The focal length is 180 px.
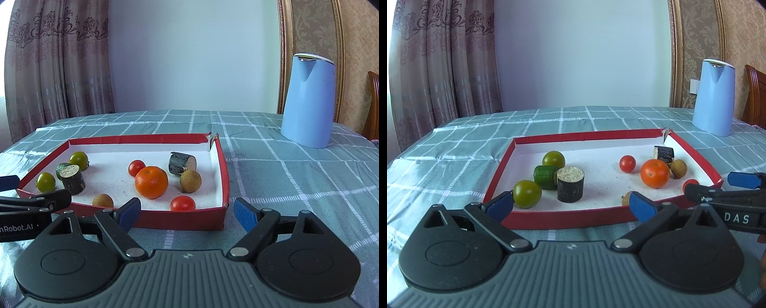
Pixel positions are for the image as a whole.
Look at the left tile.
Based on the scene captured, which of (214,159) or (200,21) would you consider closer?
(214,159)

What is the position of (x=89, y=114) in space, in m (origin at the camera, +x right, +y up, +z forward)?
(-0.752, 0.335, 1.170)

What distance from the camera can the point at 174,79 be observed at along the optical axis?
109.5 cm

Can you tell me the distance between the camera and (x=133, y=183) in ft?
0.826

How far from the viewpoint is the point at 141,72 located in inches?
44.74

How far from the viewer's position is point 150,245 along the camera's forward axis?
16.1 centimetres

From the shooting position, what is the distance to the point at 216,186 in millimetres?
239

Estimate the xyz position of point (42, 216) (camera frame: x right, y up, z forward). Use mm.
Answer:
(-105, -42, 89)

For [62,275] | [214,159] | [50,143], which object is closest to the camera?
[62,275]

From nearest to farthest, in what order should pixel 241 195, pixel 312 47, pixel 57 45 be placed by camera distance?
pixel 241 195 < pixel 312 47 < pixel 57 45

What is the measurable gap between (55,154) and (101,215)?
0.309m

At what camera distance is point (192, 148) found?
332 millimetres

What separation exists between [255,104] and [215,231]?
994 millimetres

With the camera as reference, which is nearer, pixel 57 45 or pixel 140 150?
pixel 140 150

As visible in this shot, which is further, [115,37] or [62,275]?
[115,37]

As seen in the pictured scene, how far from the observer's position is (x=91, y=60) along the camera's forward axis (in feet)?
3.319

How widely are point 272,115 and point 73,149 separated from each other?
2.164 feet

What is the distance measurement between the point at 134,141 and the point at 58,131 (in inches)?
15.48

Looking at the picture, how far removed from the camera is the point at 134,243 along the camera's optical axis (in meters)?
0.061

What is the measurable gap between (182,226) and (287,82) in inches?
36.89

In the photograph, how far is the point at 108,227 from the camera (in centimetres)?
7.0

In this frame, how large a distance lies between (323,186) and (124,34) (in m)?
1.435

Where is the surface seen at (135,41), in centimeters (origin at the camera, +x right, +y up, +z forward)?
(-38.4, 84.0, 103.1)
